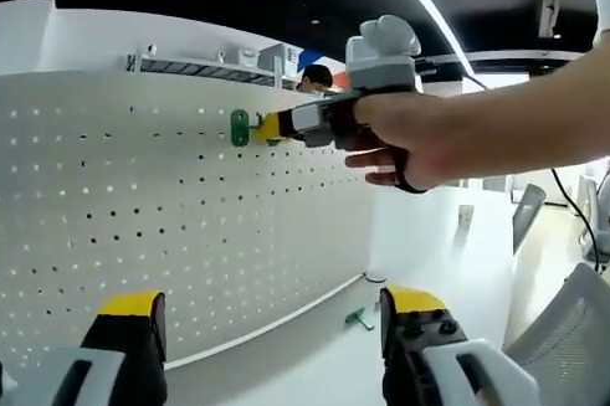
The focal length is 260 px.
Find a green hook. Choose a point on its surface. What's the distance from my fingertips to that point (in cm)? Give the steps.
Where the fingertips would meet: at (265, 272), depth ~ 12.4 cm
Green hook: at (239, 128), depth ~ 31.1 cm
Ahead = object depth - fingertip depth = 31.1 - 12.4 = 18.7 cm
Right of the fingertips ~ -3.5 cm
Down from the fingertips ~ -10.1 cm
Distance = sqrt(ahead**2 + right**2 + down**2) = sqrt(18.7**2 + (-3.5)**2 + (-10.1)**2) = 21.5 cm
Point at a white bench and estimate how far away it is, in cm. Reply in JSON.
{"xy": [303, 376], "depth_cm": 26.7}
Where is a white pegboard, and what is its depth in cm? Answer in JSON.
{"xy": [117, 201], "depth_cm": 22.9}
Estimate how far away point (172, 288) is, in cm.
27.2
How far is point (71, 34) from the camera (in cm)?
181.9
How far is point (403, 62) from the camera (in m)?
0.194
